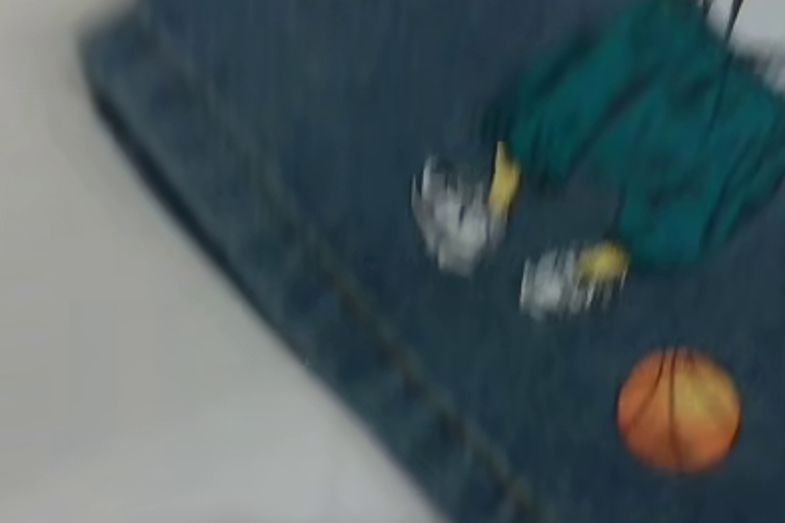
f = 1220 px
direction to move the denim hem at (178, 128) to reach the orange ball at (680, 402), left or right: right
In image terms, the vertical direction the denim hem at (178, 128) must move to reach the orange ball at (680, 402) is down.
